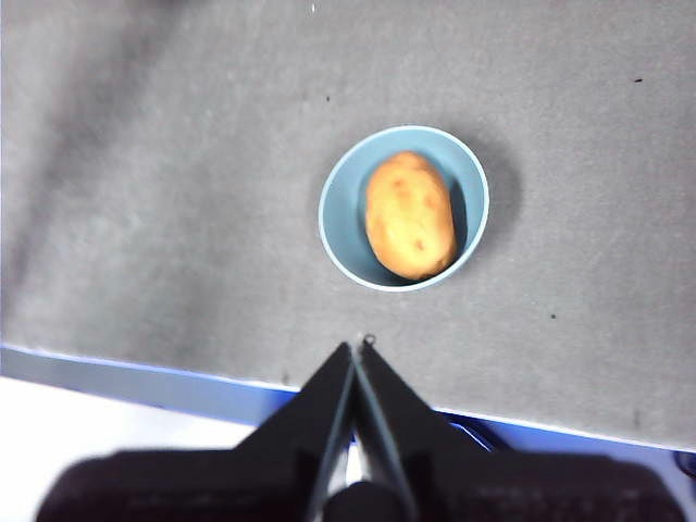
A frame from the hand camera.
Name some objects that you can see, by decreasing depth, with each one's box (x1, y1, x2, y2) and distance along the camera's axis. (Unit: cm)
1. blue bowl: [319, 125, 489, 291]; 36.9 cm
2. yellow potato: [365, 151, 457, 279]; 33.2 cm

